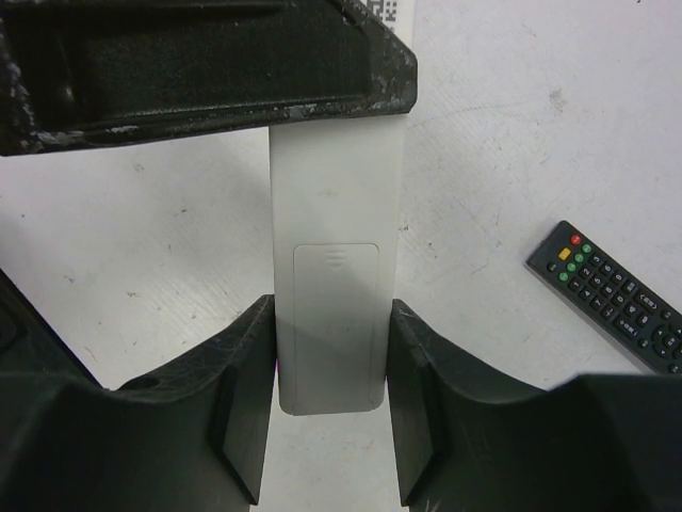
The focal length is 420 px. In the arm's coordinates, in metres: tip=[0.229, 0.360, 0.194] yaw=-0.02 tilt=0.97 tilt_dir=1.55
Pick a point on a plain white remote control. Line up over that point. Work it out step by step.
Plain white remote control: pixel (336, 267)
Where the gripper would land: (330, 307)
Error right in the image ≈ 0.002 m
Error up in the image ≈ 0.012 m
Image right, in the arm's axes = (cos(yaw), sin(yaw)) = (cos(-0.02), sin(-0.02)) = (1.000, -0.020)
Image up, in the arm's axes = (-sin(yaw), cos(yaw)) = (0.020, 1.000)
Move = error right * image right + error up * image up = 0.002 * (1.000, -0.020) + 0.012 * (0.020, 1.000) = (0.002, 0.012) m
Goal = tip + move = (0.229, 0.360) + (0.002, 0.012) = (0.231, 0.372) m
Length of the move = sqrt(0.002^2 + 0.012^2) = 0.012 m
Lined up to begin with (within 0.02 m)? 0.012 < 0.02, so yes
